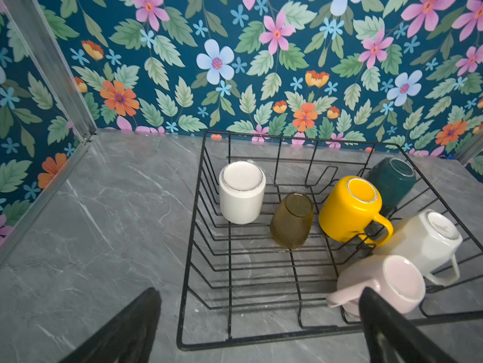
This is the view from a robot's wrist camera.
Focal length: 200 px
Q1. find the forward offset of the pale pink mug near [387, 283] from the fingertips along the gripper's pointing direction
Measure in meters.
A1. Roughly 0.103 m.

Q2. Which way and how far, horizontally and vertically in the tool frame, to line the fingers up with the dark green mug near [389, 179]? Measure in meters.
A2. Right: 0.236 m; down: 0.076 m.

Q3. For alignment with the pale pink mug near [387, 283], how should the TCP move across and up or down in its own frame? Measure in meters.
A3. Right: 0.150 m; down: 0.123 m.

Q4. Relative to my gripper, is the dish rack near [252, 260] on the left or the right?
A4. Left.

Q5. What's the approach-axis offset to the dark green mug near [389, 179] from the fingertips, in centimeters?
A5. Roughly 27.4 cm.

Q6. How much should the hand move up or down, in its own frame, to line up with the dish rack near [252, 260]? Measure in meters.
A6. Down: 0.193 m.

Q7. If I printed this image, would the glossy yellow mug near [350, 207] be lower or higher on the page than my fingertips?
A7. Higher.

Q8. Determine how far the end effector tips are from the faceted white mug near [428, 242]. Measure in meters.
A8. Roughly 0.312 m.

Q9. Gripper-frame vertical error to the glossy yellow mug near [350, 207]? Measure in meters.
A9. Down: 0.096 m.

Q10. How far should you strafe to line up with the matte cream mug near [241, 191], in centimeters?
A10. Left: 3.6 cm.

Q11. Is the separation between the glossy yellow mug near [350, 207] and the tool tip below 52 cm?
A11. Yep.

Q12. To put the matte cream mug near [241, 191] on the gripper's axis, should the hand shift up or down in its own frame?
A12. Down.

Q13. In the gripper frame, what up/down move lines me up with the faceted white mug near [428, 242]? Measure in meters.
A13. Down: 0.116 m.

